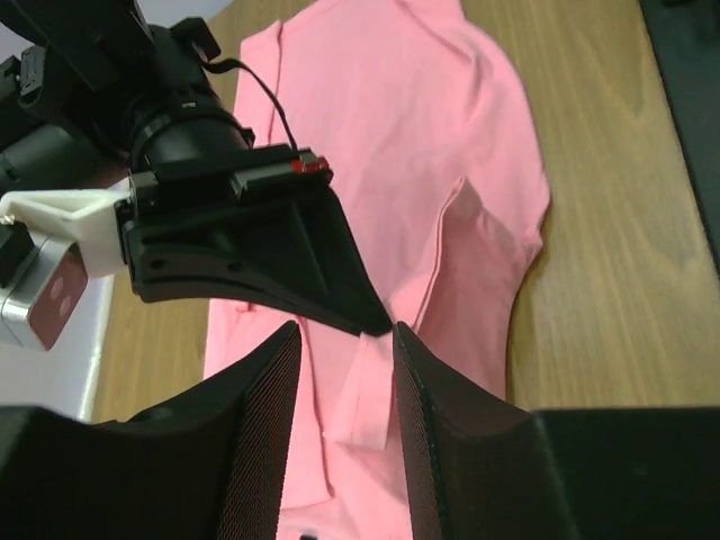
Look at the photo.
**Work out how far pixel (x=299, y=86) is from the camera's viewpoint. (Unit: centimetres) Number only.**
51.9

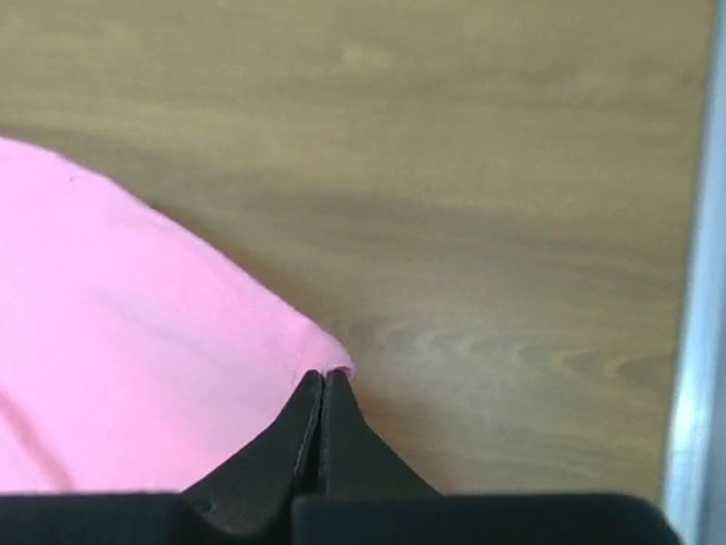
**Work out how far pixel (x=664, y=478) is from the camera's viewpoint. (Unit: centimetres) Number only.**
32.6

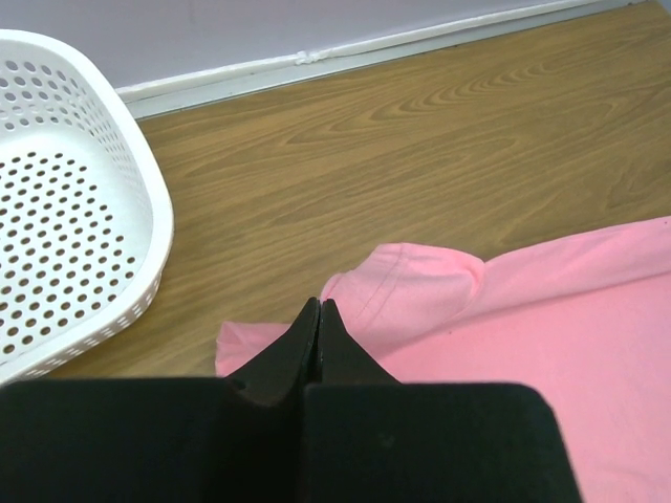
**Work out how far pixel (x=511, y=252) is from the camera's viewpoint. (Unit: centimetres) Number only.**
36.7

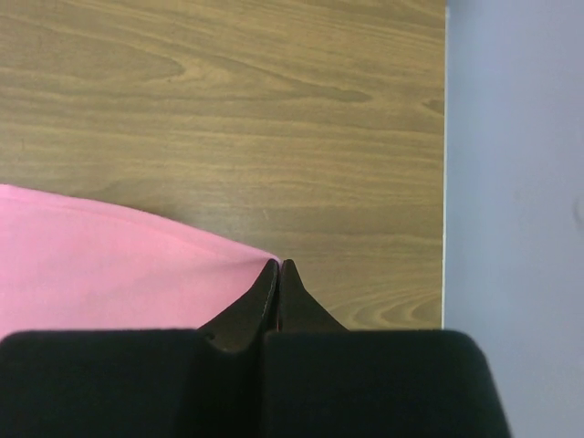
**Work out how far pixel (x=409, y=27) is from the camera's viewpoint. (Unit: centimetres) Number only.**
29.3

